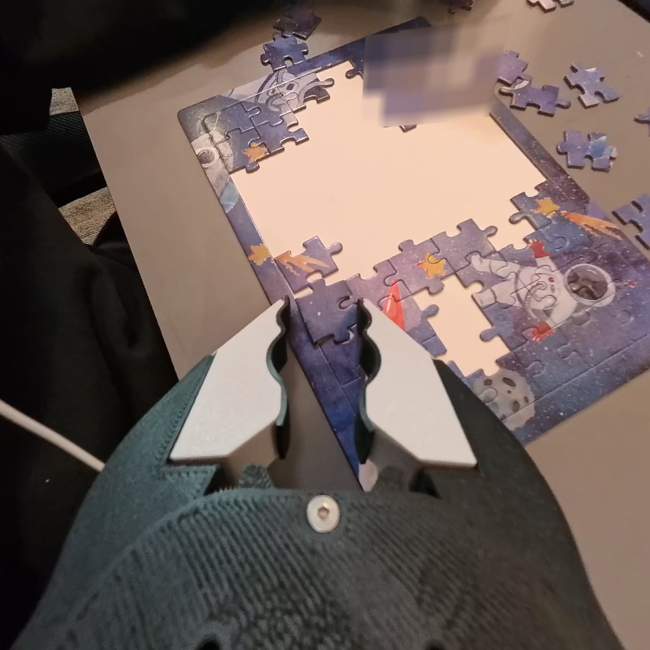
- How far does the camera sit from pixel (44, 425)?
1. 209 millimetres 2. 120 millimetres
- 2.
- Is pixel (11, 552) farther from the camera than the half-filled puzzle at (387, 182), or is it the other way around?
1. the half-filled puzzle at (387, 182) 2. pixel (11, 552)
- 1.
- Need depth of pixel (436, 234) from the camera.
1. 49 millimetres 2. 176 millimetres 3. 93 millimetres
- 2.
- Looking at this photo, what's the depth of pixel (301, 647)?
1. 37 millimetres 2. 76 millimetres 3. 9 millimetres 4. 18 millimetres
- 1.
- Need the closer of pixel (34, 473) and pixel (598, 280) to the camera.
1. pixel (598, 280) 2. pixel (34, 473)
- 2.
- What's the distance to pixel (369, 436) from the camera position?
1. 41 millimetres 2. 72 millimetres
- 2.
- Could you work out the distance between pixel (34, 473) and the half-filled puzzle at (387, 182)?
1. 485 millimetres 2. 237 millimetres 3. 993 millimetres
- 2.
